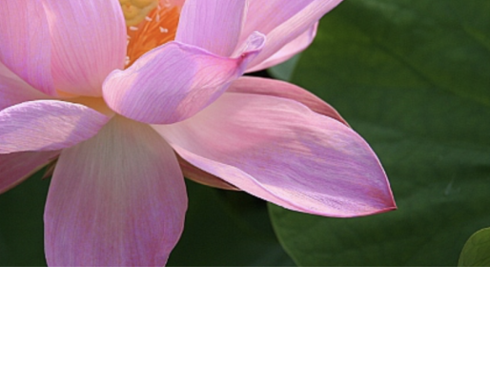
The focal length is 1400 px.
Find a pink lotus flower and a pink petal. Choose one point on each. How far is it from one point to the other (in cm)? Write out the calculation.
Pink lotus flower: at (119, 35), depth: about 45.5 cm
Pink petal: at (285, 155), depth: about 45.3 cm
Gap in the image plane: about 6.6 cm
Depth gap = 45.5 - 45.3 = 0.2 cm
Distance = sqrt(gap in the image plane^2 + depth gap^2) = sqrt(6.6^2 + 0.2^2) = 6.6 cm
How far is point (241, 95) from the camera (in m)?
0.47
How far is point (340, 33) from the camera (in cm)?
57.8
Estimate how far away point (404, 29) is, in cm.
57.6
